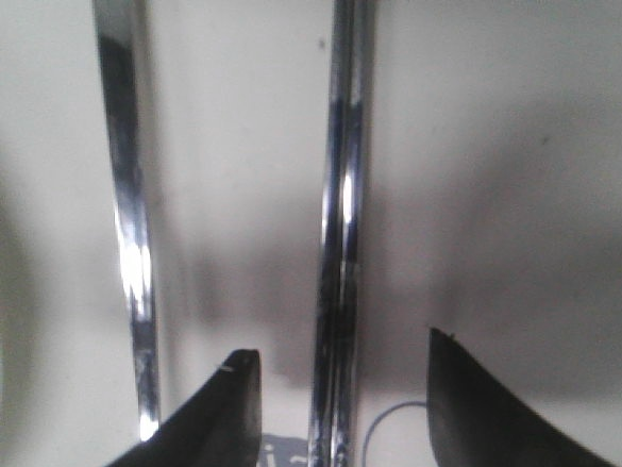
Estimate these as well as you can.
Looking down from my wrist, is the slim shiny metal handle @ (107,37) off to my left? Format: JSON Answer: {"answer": true}
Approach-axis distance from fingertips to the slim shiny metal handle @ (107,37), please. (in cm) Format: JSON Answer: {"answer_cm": 2.6}
